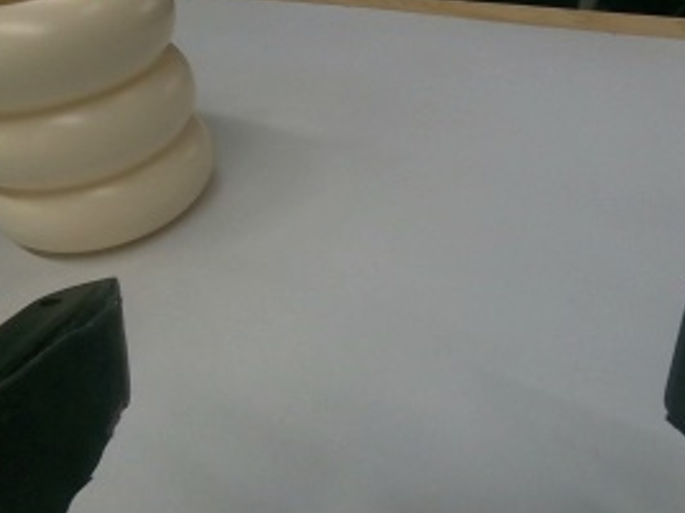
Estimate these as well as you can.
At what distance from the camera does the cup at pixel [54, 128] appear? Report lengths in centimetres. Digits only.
19.6
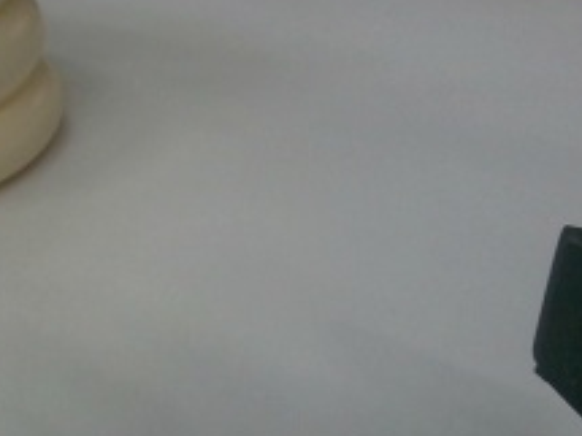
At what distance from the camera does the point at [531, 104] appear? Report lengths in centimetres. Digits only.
27.1
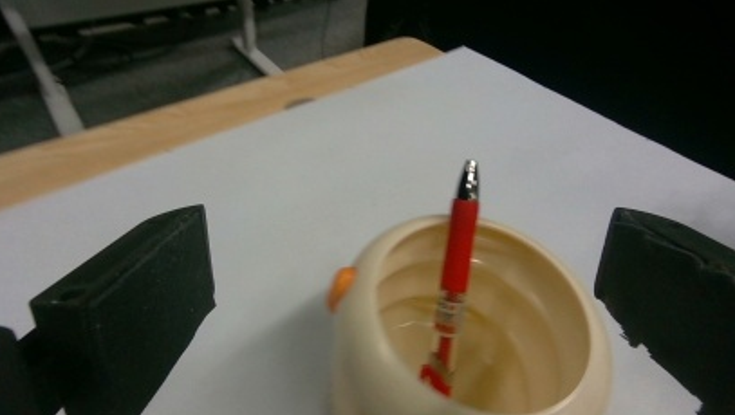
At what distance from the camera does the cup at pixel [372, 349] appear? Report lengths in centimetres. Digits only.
12.8
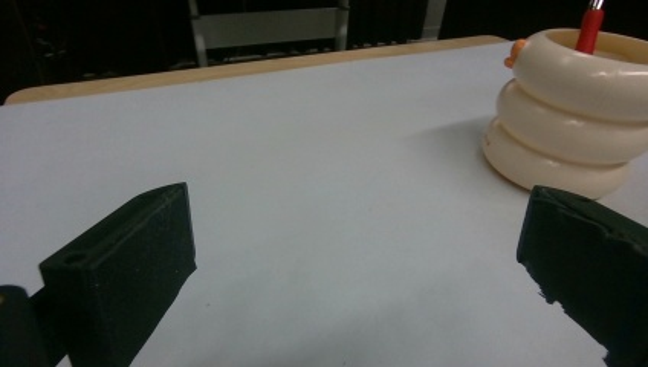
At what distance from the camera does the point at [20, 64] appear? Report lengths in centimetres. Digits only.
101.4
